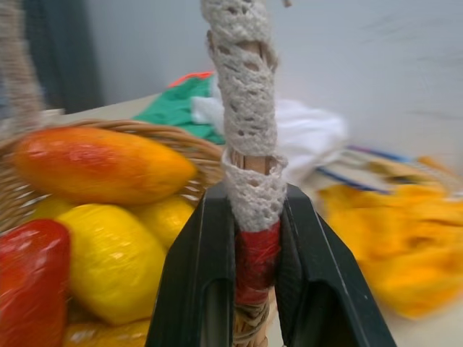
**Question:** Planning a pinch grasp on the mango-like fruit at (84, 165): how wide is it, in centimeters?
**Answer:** approximately 5cm

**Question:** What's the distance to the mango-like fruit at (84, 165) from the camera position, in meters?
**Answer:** approximately 0.17m

